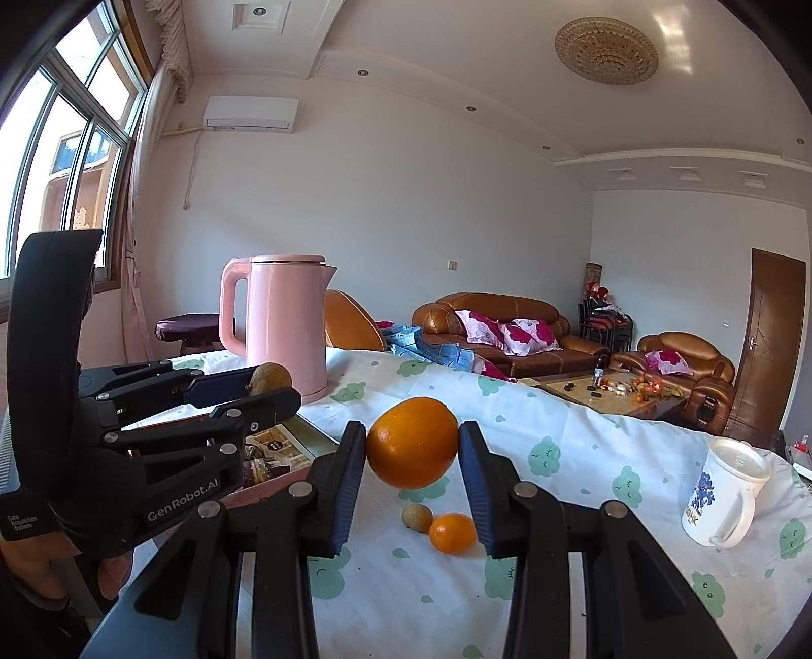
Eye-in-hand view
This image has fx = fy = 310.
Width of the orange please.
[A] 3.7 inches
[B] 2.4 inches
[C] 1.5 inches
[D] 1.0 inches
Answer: C
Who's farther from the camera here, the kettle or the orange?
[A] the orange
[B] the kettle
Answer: B
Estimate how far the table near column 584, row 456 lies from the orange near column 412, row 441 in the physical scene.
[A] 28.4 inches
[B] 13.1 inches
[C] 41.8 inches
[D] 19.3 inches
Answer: B
